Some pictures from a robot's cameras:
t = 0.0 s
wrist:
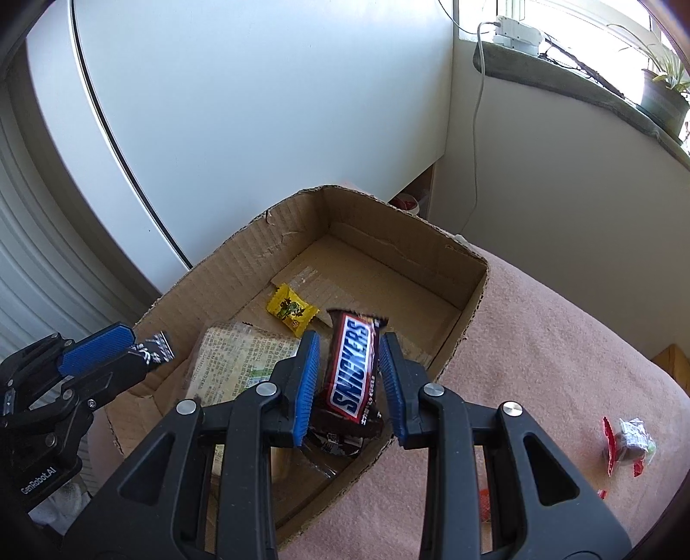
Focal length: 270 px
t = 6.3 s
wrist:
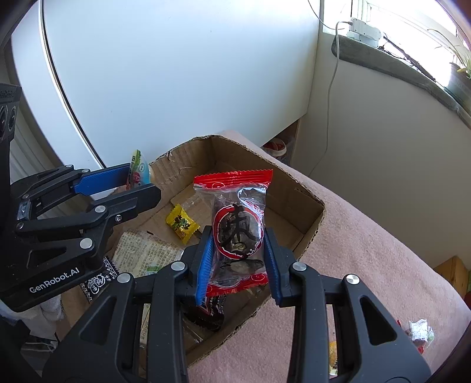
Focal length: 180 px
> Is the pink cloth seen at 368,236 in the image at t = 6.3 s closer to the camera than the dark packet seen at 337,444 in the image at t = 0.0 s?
no
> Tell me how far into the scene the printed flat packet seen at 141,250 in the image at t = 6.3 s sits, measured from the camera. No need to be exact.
approximately 15 centimetres
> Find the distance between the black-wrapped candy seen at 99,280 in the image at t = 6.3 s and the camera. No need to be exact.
approximately 11 centimetres
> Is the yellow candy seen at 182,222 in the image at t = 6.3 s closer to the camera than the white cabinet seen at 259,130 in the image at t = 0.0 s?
yes
